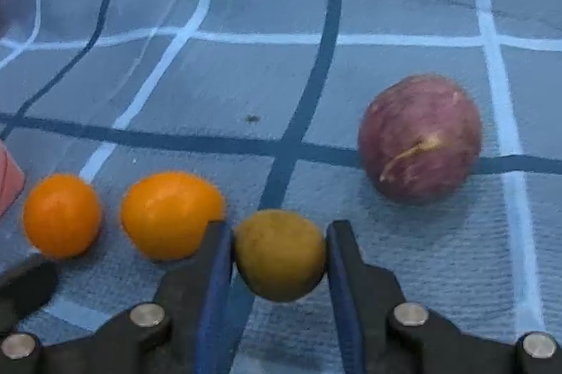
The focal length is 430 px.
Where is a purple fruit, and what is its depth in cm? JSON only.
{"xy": [422, 131], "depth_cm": 14.3}
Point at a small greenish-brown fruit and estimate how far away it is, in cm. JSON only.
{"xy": [278, 245], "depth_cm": 11.0}
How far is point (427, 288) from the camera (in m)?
0.140
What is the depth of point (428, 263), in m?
0.147
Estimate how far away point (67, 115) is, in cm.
26.7
